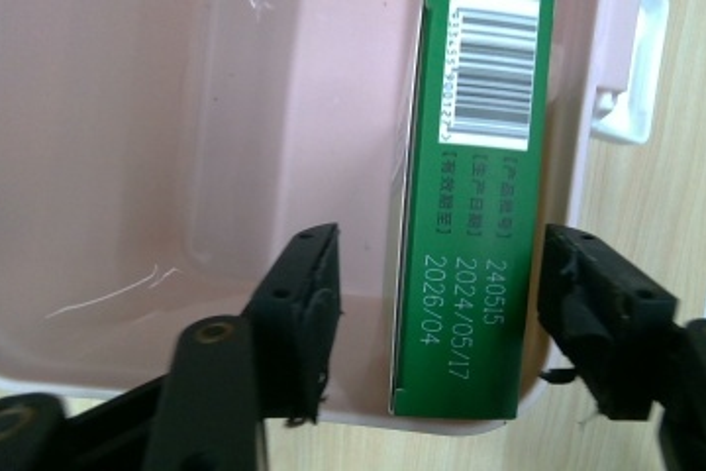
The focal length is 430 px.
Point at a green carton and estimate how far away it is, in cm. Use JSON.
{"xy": [473, 197], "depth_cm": 9.1}
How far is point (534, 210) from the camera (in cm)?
9.2
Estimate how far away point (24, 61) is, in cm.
12.4
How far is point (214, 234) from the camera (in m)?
0.228
